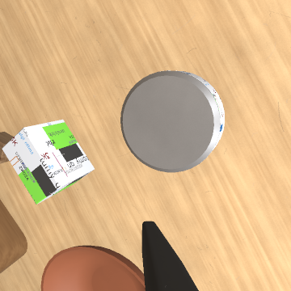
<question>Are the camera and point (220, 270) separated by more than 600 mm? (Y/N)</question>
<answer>N.</answer>
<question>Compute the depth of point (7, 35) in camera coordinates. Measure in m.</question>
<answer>0.336 m.</answer>
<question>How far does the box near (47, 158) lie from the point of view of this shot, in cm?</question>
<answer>27.7 cm.</answer>
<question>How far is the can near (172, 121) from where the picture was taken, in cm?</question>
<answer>25.2 cm.</answer>
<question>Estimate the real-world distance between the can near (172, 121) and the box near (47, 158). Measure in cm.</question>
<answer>12.0 cm.</answer>
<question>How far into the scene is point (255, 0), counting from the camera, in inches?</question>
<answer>9.7 in.</answer>
